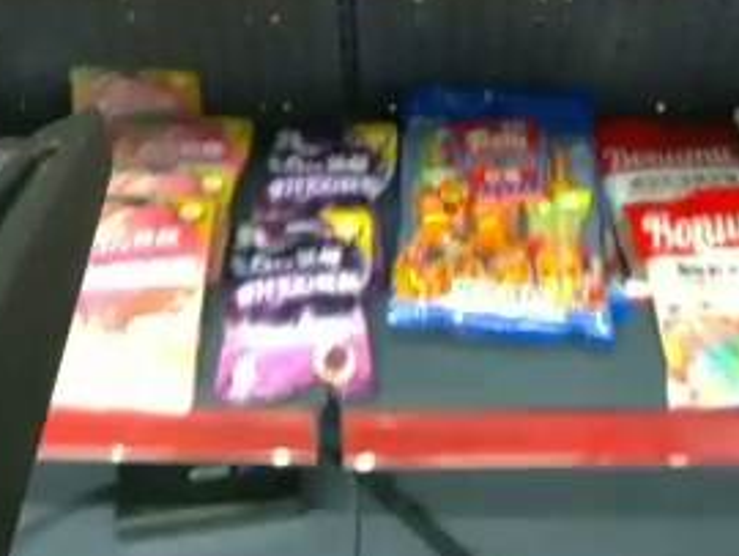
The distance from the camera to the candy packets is 68.6 cm.
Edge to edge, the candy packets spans 15.7 cm.
